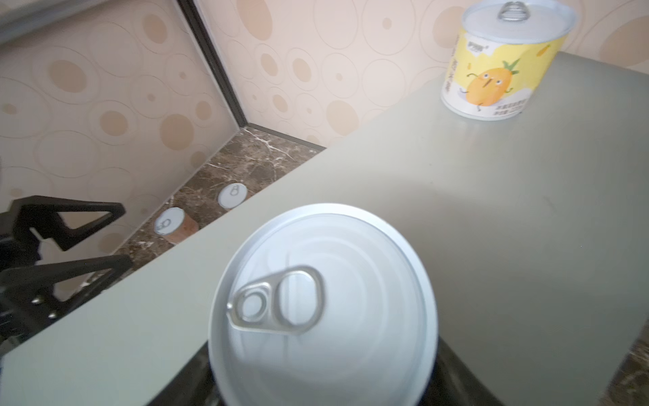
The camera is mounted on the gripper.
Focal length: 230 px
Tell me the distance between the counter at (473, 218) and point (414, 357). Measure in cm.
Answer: 12.3 centimetres
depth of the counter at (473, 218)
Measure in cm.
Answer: 15.6 centimetres
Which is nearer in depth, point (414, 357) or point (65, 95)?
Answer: point (414, 357)
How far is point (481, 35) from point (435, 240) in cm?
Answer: 14.8 centimetres
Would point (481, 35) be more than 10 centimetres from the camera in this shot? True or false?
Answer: true
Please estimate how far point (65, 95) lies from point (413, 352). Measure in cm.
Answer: 76.8 centimetres
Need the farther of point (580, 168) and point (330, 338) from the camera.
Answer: point (580, 168)
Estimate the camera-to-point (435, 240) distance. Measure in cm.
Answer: 15.1 centimetres
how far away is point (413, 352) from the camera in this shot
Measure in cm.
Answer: 6.6 centimetres
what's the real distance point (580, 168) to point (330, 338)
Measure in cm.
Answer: 21.8 centimetres
